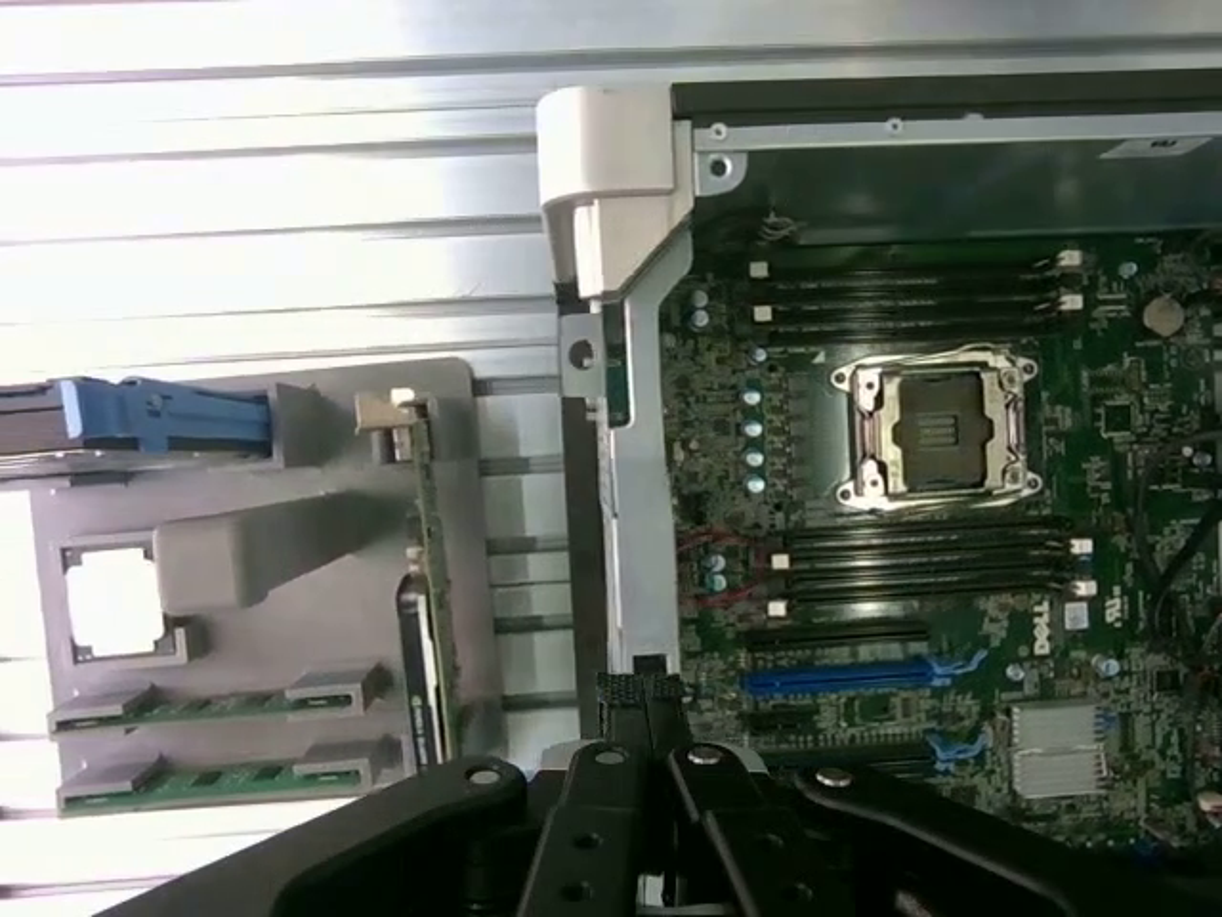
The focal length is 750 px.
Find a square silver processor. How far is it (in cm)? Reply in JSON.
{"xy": [940, 438], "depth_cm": 36.2}
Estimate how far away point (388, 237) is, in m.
0.37
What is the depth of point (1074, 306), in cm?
34.6
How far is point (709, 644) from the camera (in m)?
0.36
